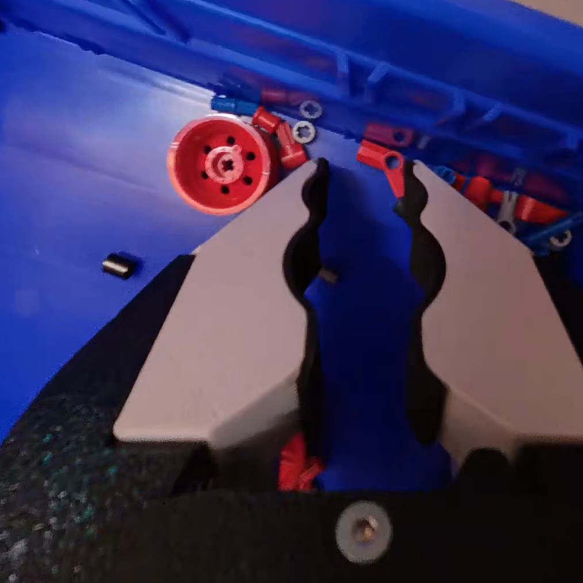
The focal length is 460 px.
Measure how far the small black pin located at column 118, row 264 and the blue bin located at column 353, row 21 are from each other. Give it in inches. Digits only. Answer: 4.9
Which lies at the greater depth: the spot at pixel column 268, row 78 or the red wheel hub located at column 221, row 163? Answer: red wheel hub located at column 221, row 163
How far does the camera sit from the blue bin located at column 353, row 21 (inches)? Digits only. Answer: 2.6
what is distance of the red angled connector located at column 386, row 162 to the camera
Give it in inches. Digits only. Answer: 5.9
